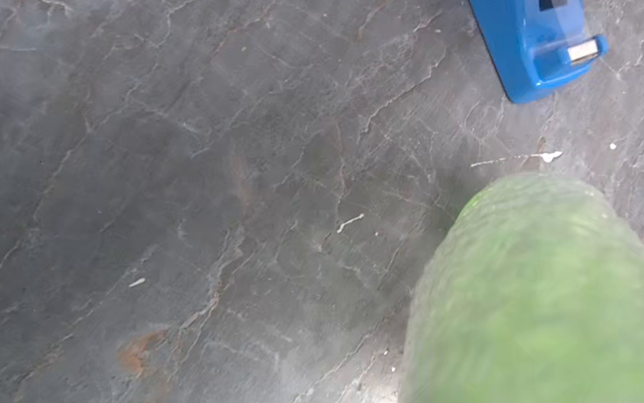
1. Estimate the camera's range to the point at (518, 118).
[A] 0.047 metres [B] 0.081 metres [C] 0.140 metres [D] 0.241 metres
D
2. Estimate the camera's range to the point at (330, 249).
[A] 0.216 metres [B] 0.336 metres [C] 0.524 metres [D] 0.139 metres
A
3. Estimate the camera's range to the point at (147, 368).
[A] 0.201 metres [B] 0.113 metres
A
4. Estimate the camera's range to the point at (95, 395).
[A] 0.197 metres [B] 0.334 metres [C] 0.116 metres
A
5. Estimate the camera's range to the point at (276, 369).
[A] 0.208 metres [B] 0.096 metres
A
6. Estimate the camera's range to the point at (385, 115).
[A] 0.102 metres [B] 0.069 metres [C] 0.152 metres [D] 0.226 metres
D
